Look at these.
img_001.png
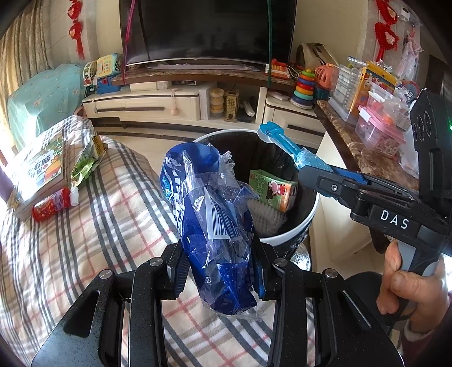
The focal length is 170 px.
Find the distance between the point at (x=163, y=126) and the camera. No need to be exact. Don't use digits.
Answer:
one thousand one hundred ninety-seven millimetres
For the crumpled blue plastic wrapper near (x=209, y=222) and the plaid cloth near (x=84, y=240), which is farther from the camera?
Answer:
the plaid cloth
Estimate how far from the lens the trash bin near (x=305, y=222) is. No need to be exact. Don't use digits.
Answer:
one hundred seventy millimetres
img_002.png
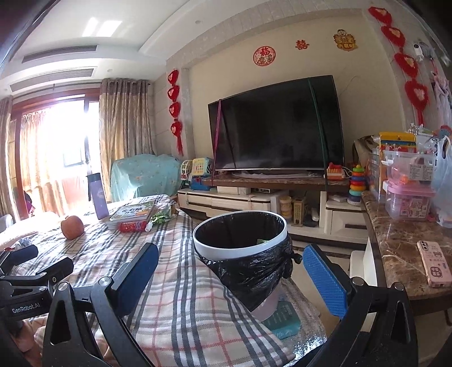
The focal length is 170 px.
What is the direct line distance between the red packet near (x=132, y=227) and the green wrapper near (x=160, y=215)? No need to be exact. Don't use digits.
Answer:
one hundred millimetres
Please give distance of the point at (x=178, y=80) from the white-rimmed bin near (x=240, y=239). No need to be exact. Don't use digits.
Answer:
two thousand three hundred forty-seven millimetres
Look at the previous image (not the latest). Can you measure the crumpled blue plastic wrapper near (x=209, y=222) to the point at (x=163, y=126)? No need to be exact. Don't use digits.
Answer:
one thousand two hundred sixty-seven millimetres
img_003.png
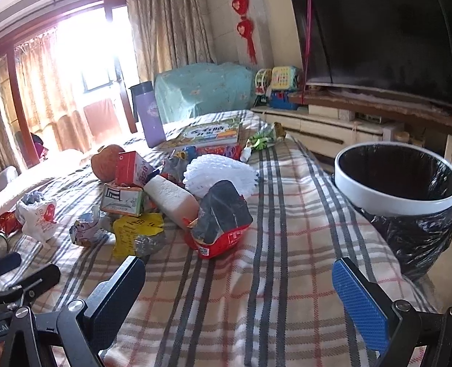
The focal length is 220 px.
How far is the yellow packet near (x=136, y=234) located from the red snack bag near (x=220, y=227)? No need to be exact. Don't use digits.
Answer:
ninety-one millimetres
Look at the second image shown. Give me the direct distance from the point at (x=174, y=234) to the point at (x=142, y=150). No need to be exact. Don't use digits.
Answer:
two thousand six hundred seventy-eight millimetres
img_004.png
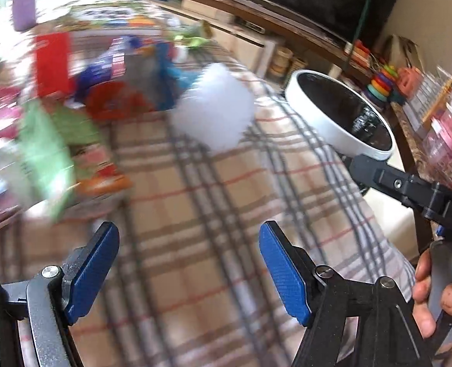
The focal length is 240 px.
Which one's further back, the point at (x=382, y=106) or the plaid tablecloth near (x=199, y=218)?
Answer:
the point at (x=382, y=106)
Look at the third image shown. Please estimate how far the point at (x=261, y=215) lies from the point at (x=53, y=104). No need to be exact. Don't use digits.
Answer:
four thousand fifty-seven millimetres
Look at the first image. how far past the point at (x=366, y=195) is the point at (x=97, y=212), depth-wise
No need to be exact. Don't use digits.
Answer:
one hundred twenty-six millimetres
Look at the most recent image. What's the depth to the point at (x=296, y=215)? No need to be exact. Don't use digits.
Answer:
two hundred five millimetres
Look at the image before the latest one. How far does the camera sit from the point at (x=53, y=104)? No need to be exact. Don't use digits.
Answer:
two thousand seven hundred thirty-five millimetres
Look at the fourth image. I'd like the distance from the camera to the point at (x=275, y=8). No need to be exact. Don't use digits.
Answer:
one thousand forty millimetres
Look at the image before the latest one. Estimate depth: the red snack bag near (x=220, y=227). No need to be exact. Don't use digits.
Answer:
one hundred eighty millimetres
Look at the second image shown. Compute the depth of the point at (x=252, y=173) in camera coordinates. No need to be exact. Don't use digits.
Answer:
one thousand five hundred sixty-two millimetres
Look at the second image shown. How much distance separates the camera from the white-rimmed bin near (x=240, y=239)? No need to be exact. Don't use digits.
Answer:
four hundred sixty-one millimetres
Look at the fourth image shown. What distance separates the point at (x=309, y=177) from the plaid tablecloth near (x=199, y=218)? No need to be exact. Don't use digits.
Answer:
one hundred twenty-eight millimetres
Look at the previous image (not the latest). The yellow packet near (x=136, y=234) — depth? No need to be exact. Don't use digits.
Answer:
two hundred eight millimetres
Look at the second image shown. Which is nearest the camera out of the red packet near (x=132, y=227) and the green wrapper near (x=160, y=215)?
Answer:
the red packet
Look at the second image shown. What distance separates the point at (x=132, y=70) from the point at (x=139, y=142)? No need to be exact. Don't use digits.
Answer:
one thousand two hundred fifty-seven millimetres
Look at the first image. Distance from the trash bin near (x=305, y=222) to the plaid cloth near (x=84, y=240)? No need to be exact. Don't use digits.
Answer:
two hundred seventy-one millimetres
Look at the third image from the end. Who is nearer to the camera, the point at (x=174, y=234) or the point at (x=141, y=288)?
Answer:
the point at (x=141, y=288)
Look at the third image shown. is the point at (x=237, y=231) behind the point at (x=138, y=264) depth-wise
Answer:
yes
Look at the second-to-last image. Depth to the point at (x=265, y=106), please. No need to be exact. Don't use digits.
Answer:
one thousand eight hundred nineteen millimetres
